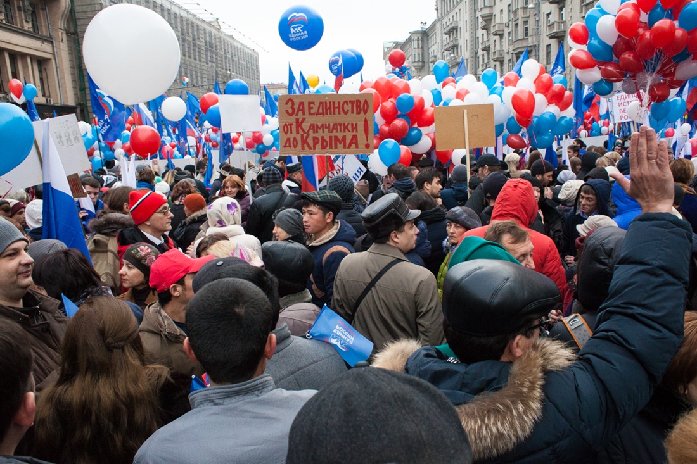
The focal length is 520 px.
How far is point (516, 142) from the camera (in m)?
9.38
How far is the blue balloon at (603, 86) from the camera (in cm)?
817.2
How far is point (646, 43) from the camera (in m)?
6.88
